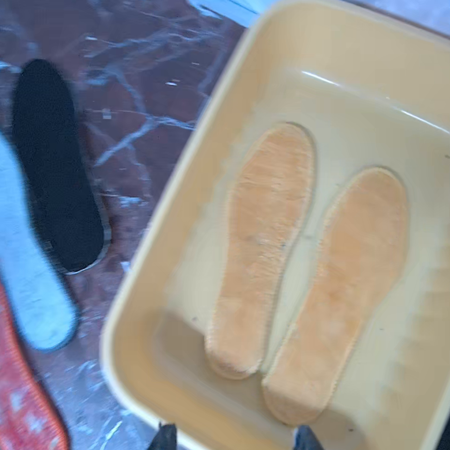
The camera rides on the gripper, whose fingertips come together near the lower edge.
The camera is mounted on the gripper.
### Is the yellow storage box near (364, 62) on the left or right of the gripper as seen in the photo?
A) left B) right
B)

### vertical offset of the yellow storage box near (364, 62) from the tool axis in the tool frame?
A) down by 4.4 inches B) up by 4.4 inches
B)

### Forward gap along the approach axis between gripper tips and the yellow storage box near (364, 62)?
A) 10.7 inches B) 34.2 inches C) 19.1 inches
A)

